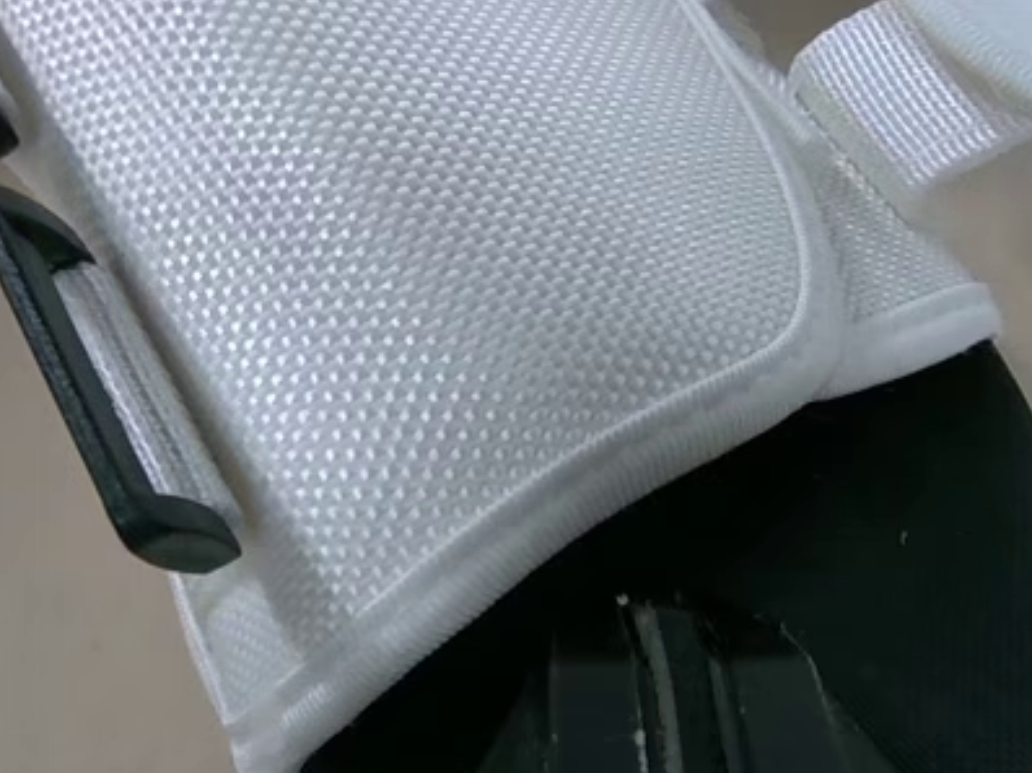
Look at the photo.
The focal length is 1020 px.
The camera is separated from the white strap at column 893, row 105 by 12 centimeters.
